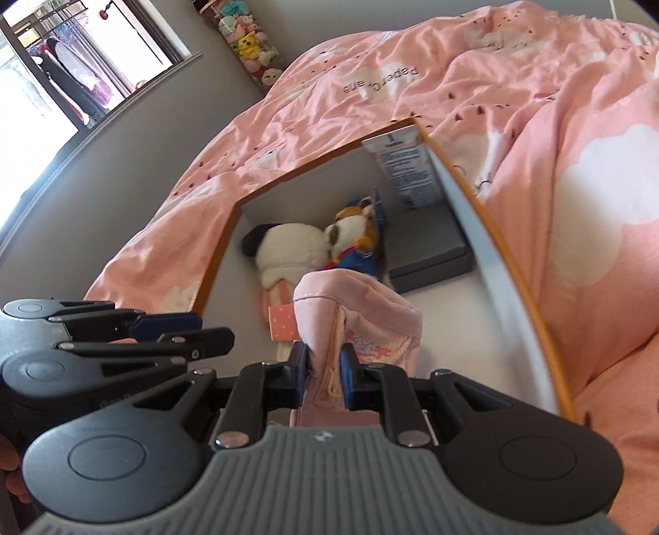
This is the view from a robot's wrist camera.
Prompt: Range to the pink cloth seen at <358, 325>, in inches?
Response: It's about 6.2 in away.

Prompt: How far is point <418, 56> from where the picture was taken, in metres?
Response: I'd estimate 0.520 m.

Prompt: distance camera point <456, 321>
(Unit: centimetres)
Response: About 24.0 cm.

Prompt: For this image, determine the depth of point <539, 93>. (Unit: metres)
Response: Maybe 0.336 m.

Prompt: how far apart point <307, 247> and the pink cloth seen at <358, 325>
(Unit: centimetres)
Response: It comes to 16.1 cm.

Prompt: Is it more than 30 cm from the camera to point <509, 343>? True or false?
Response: False

